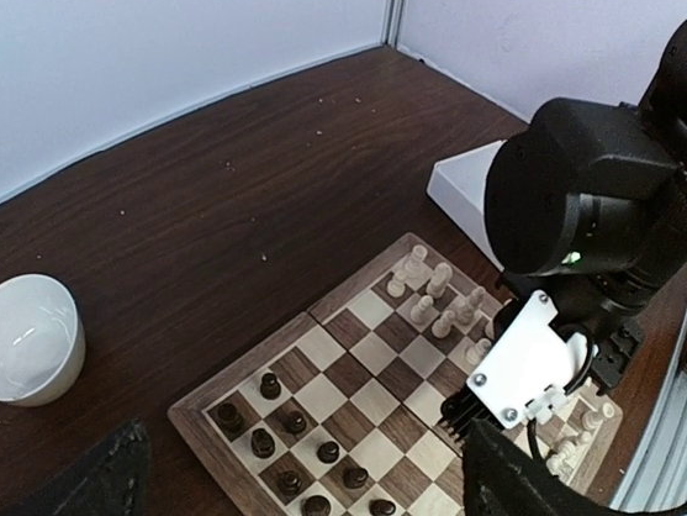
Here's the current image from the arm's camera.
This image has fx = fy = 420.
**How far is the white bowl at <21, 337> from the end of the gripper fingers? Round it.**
Distance is 0.34 meters.

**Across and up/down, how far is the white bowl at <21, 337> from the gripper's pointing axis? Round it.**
You'd move 0.26 meters left and 0.13 meters down.

